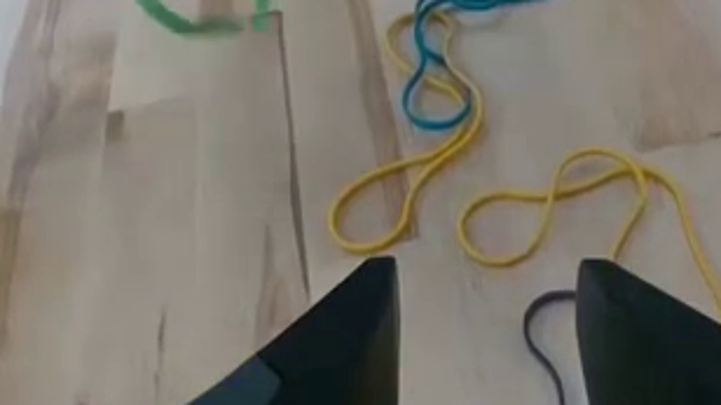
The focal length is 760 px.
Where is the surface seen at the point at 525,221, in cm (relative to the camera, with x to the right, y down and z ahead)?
(6.1, 0.7, 27.6)

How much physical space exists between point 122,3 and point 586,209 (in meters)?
0.276

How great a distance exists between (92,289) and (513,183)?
16.8 centimetres

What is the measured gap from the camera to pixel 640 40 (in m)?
0.314

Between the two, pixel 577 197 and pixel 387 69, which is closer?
pixel 577 197

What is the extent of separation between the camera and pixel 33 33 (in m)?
0.415

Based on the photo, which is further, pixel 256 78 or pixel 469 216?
pixel 256 78

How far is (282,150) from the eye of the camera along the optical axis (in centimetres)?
32.4

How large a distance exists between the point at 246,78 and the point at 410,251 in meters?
0.128

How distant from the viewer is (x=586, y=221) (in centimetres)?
27.0

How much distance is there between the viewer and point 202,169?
1.078ft

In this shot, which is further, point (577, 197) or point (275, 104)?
point (275, 104)

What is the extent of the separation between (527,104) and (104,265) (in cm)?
18.2

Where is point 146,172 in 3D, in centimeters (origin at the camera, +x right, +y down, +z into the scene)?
(-9.2, -1.4, 33.5)

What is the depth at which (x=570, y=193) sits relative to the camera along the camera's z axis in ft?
0.912

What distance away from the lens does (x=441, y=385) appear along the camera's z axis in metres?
0.248

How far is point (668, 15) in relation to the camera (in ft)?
1.048
